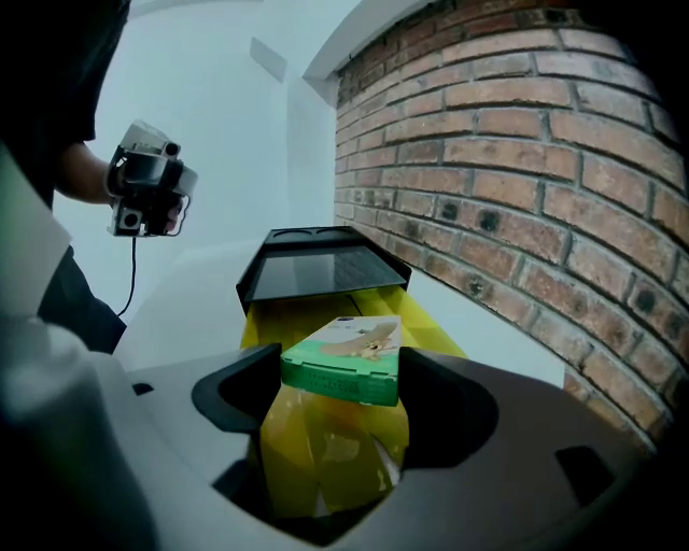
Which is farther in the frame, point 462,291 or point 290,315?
point 462,291

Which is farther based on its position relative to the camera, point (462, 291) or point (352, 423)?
point (462, 291)

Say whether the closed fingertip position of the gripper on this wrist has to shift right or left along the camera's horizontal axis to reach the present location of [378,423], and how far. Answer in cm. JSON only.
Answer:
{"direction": "right", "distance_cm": 3.6}

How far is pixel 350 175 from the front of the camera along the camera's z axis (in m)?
0.535

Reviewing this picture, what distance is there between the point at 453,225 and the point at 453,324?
185mm

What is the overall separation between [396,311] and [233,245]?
595 mm

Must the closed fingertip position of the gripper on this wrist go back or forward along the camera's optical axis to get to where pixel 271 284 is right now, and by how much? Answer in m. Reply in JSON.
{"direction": "forward", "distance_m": 0.080}

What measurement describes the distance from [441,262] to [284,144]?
0.663 m

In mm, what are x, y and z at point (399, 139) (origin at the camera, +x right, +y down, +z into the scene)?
(138, -328, 320)

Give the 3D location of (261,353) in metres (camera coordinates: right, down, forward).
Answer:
(-0.039, 0.038, 0.068)

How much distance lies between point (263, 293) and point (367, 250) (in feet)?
0.650

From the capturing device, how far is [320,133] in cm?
53.7

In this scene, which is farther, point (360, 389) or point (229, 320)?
point (229, 320)

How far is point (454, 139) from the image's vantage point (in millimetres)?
217

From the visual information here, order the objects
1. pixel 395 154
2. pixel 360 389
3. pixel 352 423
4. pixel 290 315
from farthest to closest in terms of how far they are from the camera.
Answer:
1. pixel 395 154
2. pixel 290 315
3. pixel 352 423
4. pixel 360 389

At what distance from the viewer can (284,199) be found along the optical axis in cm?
59.4

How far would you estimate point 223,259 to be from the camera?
1.416 ft

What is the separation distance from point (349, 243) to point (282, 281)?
0.163 meters

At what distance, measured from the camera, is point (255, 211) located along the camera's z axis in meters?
0.559

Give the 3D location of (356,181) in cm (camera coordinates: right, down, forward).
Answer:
(4.5, -31.3, 51.0)

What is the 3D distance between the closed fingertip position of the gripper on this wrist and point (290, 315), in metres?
0.119

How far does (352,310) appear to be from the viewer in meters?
0.225

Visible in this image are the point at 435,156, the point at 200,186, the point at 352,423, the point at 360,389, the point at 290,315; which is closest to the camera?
the point at 360,389

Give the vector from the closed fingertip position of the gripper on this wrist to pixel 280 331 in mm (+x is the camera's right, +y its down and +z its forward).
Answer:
(-69, 18, 75)

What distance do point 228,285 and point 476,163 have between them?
1.762ft

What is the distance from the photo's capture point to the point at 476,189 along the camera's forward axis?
0.218m

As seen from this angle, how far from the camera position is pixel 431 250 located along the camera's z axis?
332mm
